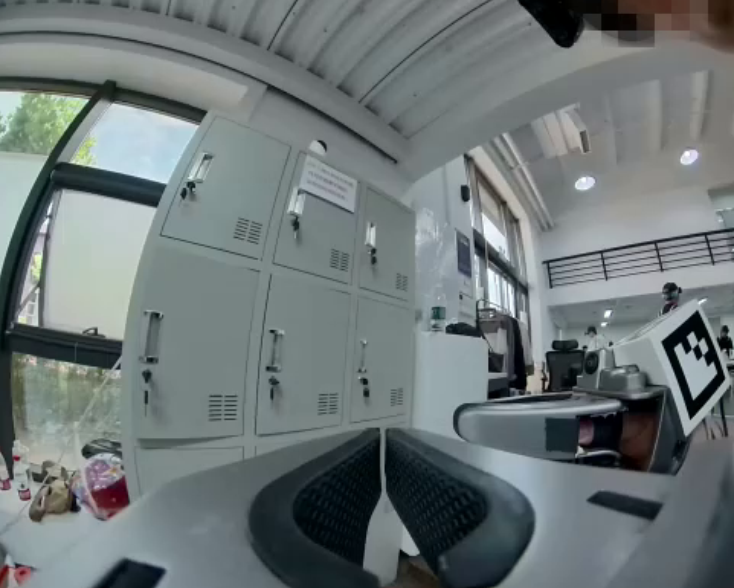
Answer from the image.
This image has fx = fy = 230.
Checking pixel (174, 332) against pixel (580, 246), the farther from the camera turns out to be pixel (580, 246).
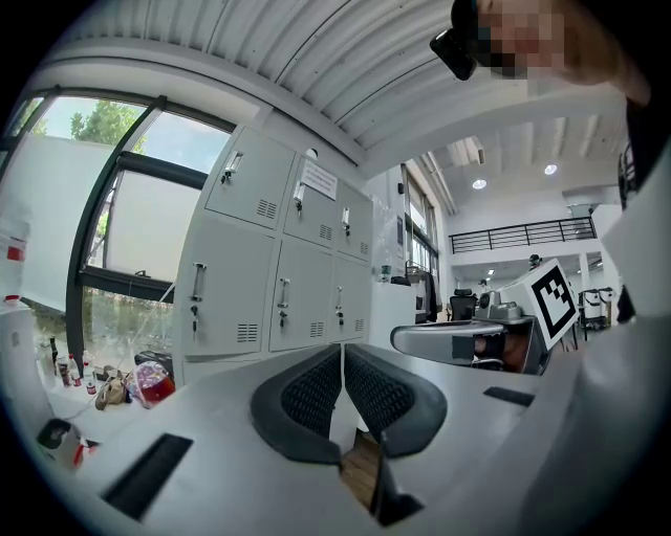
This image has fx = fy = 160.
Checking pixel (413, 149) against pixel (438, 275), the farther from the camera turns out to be pixel (438, 275).
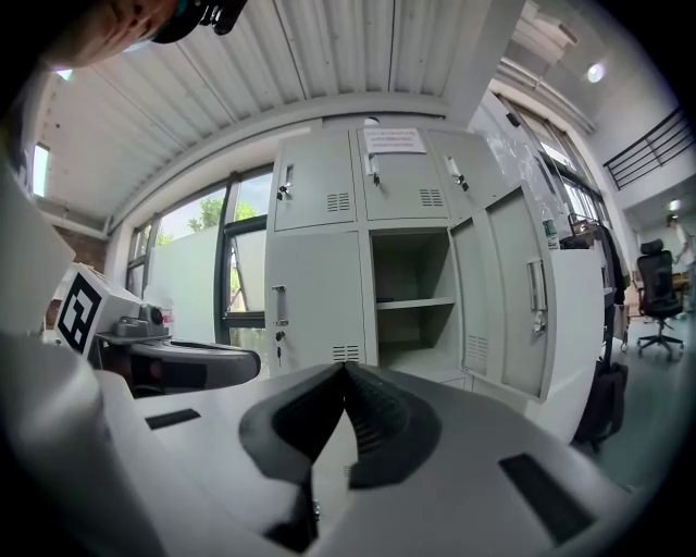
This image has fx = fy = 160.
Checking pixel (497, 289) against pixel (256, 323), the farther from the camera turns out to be pixel (256, 323).
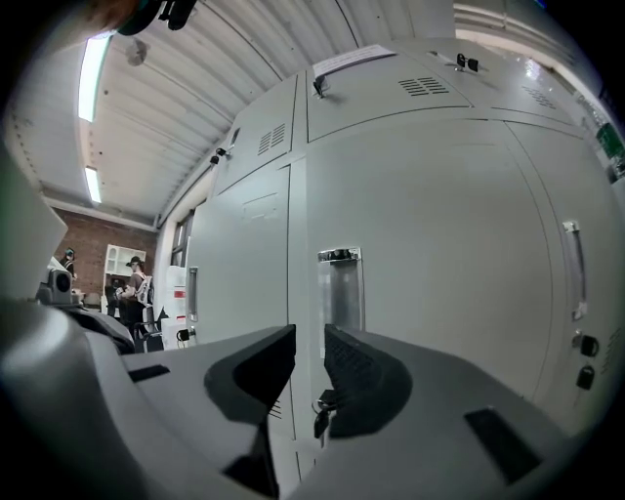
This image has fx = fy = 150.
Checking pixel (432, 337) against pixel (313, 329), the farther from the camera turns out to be pixel (313, 329).
